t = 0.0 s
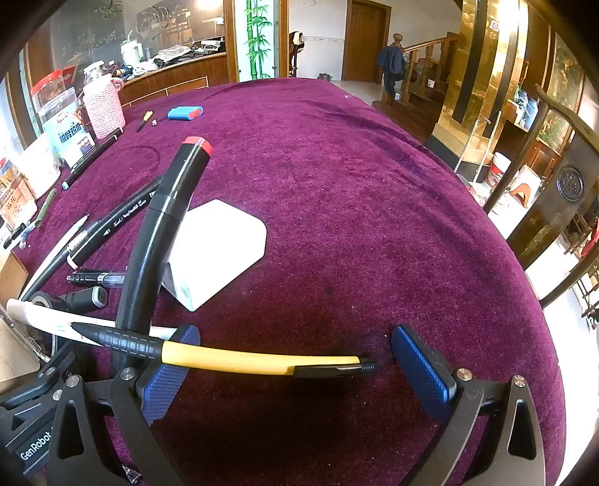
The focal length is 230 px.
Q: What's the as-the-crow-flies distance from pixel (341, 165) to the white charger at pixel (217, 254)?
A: 15.5 centimetres
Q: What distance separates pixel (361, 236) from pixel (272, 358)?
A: 10.2 centimetres
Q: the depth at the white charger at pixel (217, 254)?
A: 10.8 centimetres
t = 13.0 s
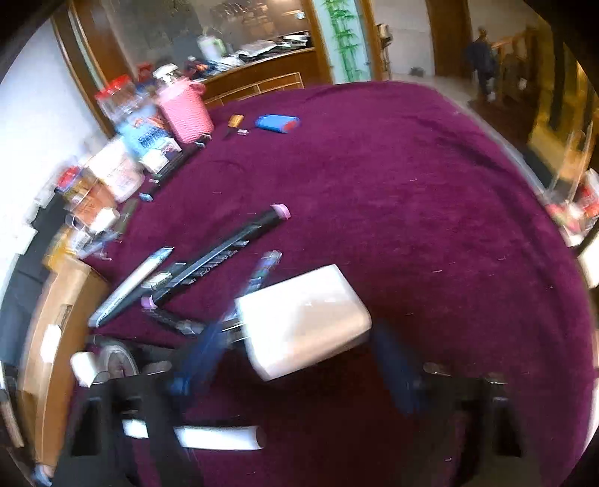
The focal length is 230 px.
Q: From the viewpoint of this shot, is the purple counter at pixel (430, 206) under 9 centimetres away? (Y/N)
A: N
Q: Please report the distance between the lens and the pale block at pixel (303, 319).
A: 11.2 centimetres
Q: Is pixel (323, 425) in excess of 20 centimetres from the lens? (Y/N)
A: N
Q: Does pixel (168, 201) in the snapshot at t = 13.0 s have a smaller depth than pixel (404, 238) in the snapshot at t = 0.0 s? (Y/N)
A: N
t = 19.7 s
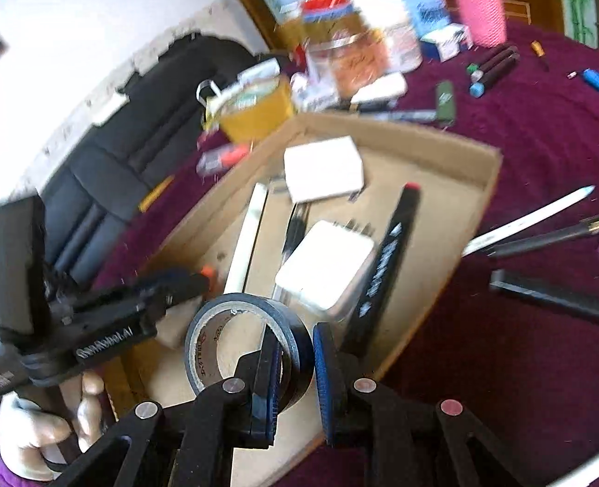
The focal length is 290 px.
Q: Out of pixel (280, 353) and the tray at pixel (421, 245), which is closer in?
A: pixel (280, 353)
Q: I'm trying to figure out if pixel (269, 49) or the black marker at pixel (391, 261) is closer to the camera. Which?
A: the black marker at pixel (391, 261)
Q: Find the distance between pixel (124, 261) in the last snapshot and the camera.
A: 32.9 centimetres
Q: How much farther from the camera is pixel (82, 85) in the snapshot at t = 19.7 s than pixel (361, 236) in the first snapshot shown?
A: 72.4 centimetres
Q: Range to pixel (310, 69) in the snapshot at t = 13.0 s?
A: 79.3 centimetres
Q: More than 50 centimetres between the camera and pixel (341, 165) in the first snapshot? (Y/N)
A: N
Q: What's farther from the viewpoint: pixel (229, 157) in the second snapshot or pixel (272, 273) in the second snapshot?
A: pixel (229, 157) in the second snapshot
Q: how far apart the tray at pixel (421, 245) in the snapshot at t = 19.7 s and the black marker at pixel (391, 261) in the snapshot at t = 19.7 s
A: 2.9 centimetres
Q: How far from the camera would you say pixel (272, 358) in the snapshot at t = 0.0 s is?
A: 8.5 centimetres
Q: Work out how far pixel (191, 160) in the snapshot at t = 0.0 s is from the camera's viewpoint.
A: 8.4 centimetres
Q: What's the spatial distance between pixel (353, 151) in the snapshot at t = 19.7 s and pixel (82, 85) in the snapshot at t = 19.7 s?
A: 140.7 centimetres
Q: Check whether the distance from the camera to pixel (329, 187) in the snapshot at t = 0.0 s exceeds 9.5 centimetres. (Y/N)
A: Y
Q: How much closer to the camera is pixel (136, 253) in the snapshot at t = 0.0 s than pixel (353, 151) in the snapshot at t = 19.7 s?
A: 13.4 centimetres
